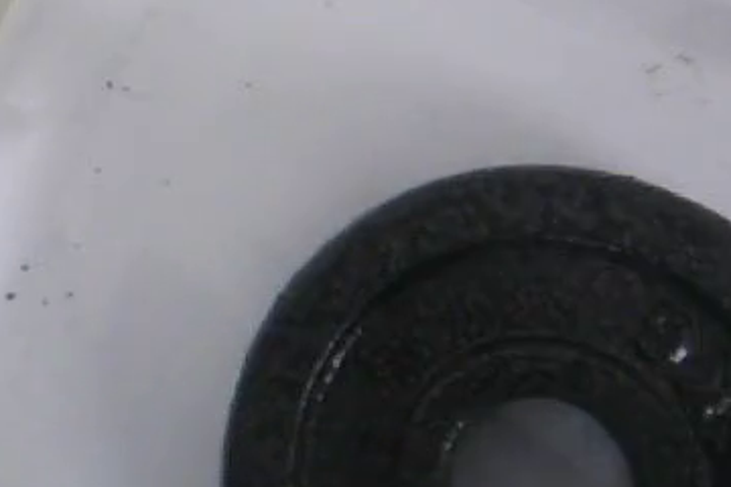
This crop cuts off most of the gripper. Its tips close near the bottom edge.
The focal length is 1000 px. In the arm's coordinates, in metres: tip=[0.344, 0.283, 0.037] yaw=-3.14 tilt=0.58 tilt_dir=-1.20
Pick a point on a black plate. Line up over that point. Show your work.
Black plate: at (354, 425)
Where the gripper would land: (336, 448)
Offset right in the image ≈ 0.002 m
Offset up in the image ≈ 0.003 m
Image right, in the arm's axes = (cos(yaw), sin(yaw)) = (cos(-3.14), sin(-3.14)) = (-1.000, -0.002)
Image up, in the arm's axes = (-sin(yaw), cos(yaw)) = (0.002, -1.000)
Move = offset right * image right + offset up * image up = 0.002 * (-1.000, -0.002) + 0.003 * (0.002, -1.000) = (-0.002, -0.003) m
Target = tip + move = (0.344, 0.283) + (-0.002, -0.003) = (0.342, 0.280) m
Distance to move = sqrt((-0.002)^2 + (-0.003)^2) = 0.004 m
Lined up already (within 0.02 m)? 0.004 < 0.02, so yes
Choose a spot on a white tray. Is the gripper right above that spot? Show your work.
White tray: at (275, 57)
Where the gripper would land: (336, 448)
Offset right in the image ≈ -0.015 m
Offset up in the image ≈ 0.064 m
Image right, in the arm's axes = (cos(yaw), sin(yaw)) = (cos(-3.14), sin(-3.14)) = (-1.000, -0.002)
Image up, in the arm's axes = (-sin(yaw), cos(yaw)) = (0.002, -1.000)
Move = offset right * image right + offset up * image up = -0.015 * (-1.000, -0.002) + 0.064 * (0.002, -1.000) = (0.015, -0.064) m
Target = tip + move = (0.344, 0.283) + (0.015, -0.064) = (0.359, 0.219) m
Distance to move = sqrt(0.015^2 + (-0.064)^2) = 0.066 m
Lined up (within 0.02 m)? 0.066 >= 0.02, so no
